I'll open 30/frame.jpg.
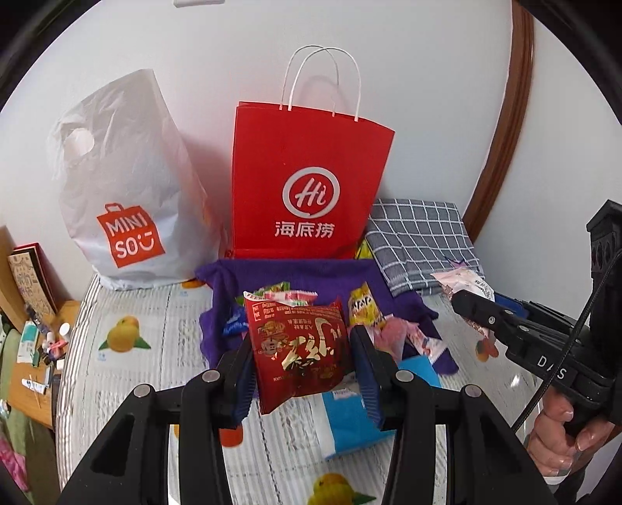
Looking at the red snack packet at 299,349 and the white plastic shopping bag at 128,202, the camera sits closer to the red snack packet.
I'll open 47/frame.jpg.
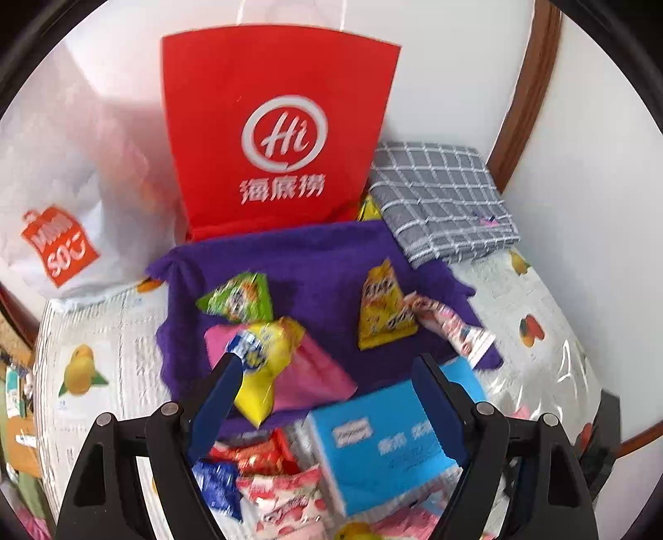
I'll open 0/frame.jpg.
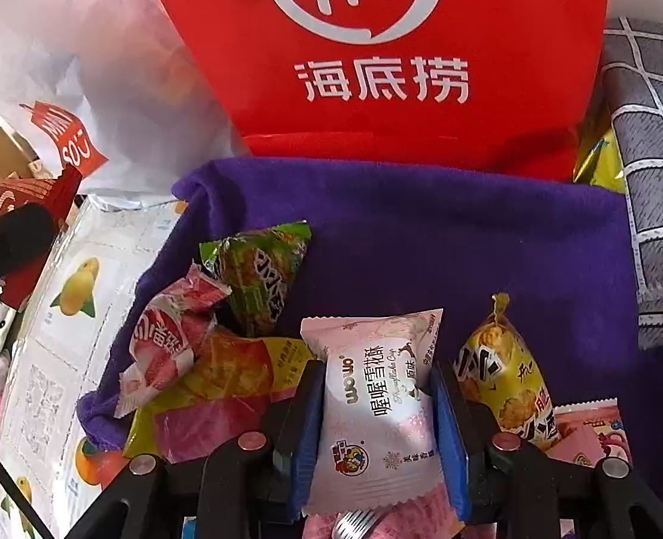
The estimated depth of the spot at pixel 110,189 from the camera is 295 millimetres.
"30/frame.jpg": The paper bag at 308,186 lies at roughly 326 millimetres from the camera.
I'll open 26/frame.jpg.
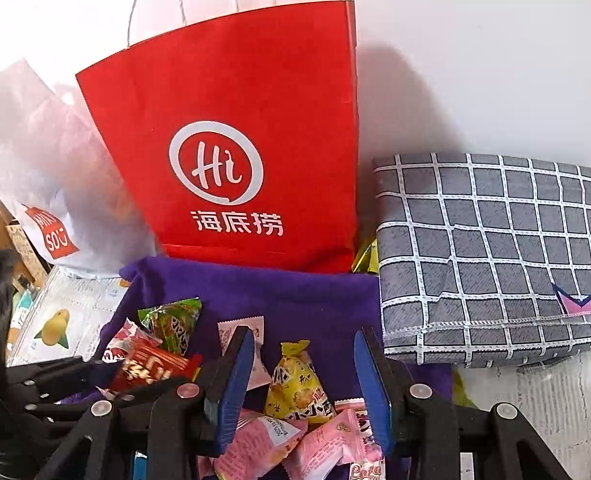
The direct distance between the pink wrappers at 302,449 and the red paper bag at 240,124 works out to 248 millimetres.
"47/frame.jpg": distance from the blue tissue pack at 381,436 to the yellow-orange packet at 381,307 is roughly 130 millimetres
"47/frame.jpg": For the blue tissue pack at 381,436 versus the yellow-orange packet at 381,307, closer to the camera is the blue tissue pack.
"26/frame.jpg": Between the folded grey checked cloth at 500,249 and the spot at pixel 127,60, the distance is 376 millimetres.
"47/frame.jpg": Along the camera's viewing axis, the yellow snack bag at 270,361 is 181 millimetres out.
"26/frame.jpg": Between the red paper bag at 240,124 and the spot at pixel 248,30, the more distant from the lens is the red paper bag at 240,124.
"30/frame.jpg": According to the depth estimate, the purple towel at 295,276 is 408 millimetres from the camera.
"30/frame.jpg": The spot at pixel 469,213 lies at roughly 625 millimetres from the camera.
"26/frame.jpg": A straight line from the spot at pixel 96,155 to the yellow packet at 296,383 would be 325 millimetres long.
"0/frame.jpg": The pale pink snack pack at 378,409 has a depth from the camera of 99 millimetres.
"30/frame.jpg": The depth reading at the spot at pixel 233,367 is 81 millimetres.
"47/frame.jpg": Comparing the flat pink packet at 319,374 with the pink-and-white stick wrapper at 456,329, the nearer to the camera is the flat pink packet.
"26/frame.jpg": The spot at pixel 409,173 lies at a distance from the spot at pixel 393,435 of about 296 millimetres.
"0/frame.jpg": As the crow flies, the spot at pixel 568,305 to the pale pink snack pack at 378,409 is 135 millimetres.
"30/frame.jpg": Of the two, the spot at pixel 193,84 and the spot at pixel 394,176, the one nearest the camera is the spot at pixel 193,84.
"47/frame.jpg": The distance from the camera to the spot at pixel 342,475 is 140 millimetres.
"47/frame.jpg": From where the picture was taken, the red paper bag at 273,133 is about 209 millimetres away.
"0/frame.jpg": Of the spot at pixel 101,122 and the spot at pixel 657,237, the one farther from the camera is the spot at pixel 101,122.
